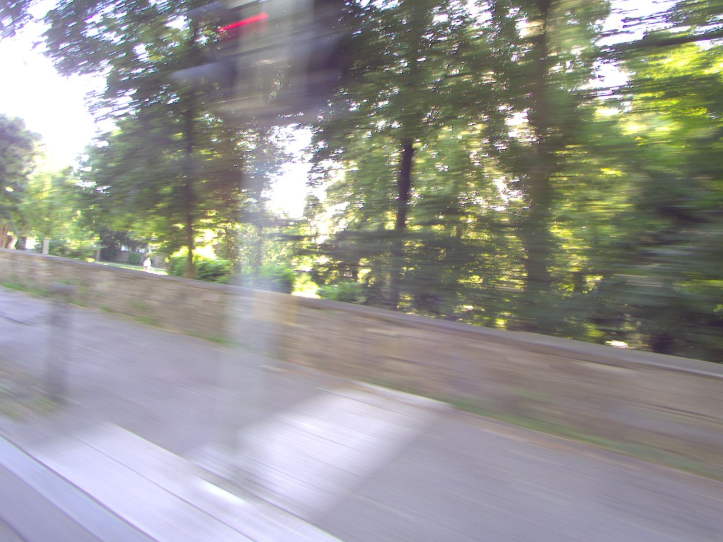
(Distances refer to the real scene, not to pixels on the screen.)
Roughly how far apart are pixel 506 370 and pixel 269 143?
3.03 meters

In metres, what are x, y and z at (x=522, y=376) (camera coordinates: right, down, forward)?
(1.54, 0.98, 4.23)

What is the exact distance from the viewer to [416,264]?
7.35m

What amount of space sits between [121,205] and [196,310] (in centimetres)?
644

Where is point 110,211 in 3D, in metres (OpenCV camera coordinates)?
(-7.27, -1.67, 13.11)

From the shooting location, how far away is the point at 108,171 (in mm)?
12256

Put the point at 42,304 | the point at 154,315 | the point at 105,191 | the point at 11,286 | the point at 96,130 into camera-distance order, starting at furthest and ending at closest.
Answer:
1. the point at 105,191
2. the point at 96,130
3. the point at 11,286
4. the point at 42,304
5. the point at 154,315

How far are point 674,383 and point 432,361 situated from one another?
2132 millimetres

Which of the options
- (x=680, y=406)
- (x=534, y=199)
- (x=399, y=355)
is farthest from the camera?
(x=534, y=199)

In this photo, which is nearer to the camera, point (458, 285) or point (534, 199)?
point (458, 285)

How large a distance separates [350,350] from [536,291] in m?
3.15

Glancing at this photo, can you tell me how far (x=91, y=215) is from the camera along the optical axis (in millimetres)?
14276

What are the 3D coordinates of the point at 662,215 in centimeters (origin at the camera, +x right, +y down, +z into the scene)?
(932, -164, 1369)

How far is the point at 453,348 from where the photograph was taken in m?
4.63

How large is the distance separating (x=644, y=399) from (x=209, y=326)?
558 centimetres

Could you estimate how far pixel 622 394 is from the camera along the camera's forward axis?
3780 millimetres

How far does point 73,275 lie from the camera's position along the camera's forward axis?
904 centimetres

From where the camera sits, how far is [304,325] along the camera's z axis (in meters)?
5.71

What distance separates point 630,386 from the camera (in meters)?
3.76

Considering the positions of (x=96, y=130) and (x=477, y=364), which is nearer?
(x=477, y=364)

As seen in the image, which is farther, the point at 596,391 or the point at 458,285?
the point at 458,285

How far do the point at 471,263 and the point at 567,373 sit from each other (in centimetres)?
405

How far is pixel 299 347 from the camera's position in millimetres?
5727
